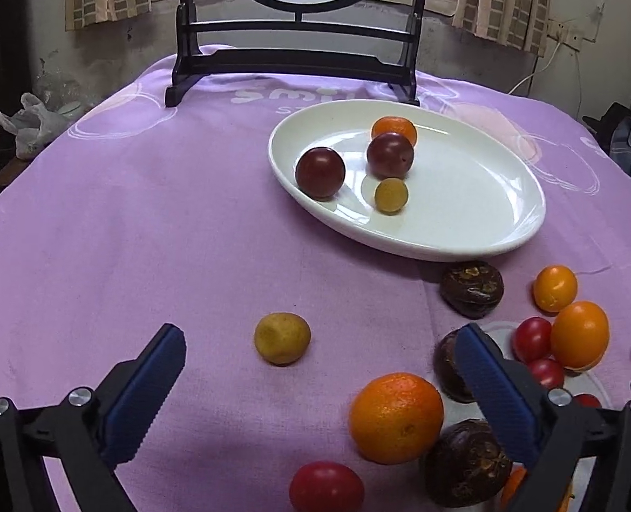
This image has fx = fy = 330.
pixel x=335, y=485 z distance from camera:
11 cm
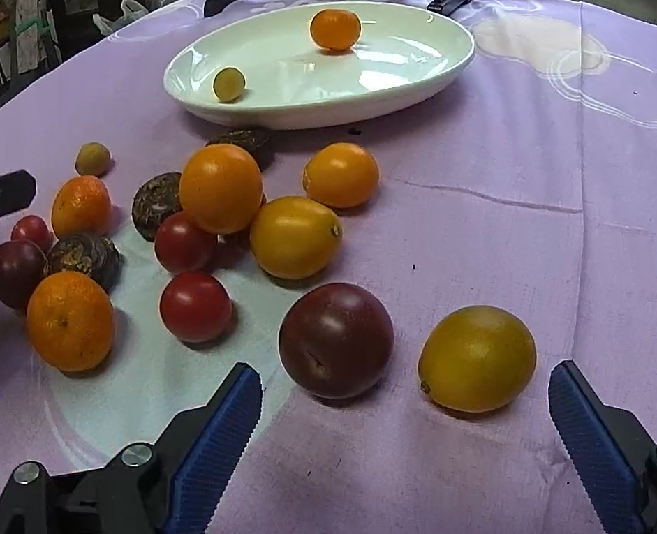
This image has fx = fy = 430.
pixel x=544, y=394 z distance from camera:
14 cm
